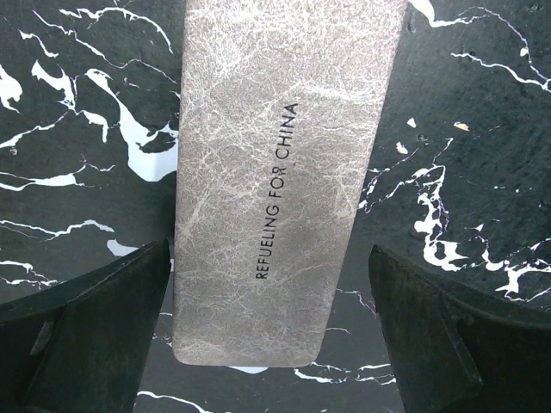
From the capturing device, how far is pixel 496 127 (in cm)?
15.4

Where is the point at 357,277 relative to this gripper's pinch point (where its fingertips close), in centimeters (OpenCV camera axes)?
(4.9, 1.8, 2.9)

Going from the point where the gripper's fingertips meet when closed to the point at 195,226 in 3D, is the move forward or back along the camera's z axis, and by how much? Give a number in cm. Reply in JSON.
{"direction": "back", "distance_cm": 3.0}

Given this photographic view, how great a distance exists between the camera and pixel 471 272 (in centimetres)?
18.5

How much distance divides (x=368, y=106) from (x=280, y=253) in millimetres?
60

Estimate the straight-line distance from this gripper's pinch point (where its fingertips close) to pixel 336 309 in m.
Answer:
0.065

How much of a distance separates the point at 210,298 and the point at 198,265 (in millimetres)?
16

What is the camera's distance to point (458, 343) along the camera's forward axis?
0.252 feet

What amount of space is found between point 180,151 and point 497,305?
99 millimetres

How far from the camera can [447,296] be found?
0.285 ft

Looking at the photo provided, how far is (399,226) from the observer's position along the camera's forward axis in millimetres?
169

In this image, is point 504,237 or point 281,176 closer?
point 281,176

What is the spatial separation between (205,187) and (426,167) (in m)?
0.106

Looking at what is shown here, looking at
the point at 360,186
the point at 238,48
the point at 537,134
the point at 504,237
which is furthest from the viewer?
the point at 504,237

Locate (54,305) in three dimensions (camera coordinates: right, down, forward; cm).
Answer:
(-5.1, 2.3, 7.9)

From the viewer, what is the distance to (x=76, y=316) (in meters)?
0.080

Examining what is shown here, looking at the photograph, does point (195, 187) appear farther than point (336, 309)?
No

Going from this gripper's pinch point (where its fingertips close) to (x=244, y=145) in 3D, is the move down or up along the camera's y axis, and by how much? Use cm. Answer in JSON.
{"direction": "up", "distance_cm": 3.9}

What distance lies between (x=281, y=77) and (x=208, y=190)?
4.3 cm

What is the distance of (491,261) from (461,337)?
134mm

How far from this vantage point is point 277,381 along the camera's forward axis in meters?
0.203

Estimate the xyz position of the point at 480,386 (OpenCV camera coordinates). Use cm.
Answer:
(4.4, 3.7, 6.9)

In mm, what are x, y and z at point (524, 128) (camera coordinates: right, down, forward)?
(119, -37, 155)

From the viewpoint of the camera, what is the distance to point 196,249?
4.83 inches

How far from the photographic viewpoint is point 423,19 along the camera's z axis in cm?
13.3

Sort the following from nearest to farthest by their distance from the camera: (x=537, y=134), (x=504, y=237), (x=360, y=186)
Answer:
(x=360, y=186) < (x=537, y=134) < (x=504, y=237)

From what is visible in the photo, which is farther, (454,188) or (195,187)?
(454,188)
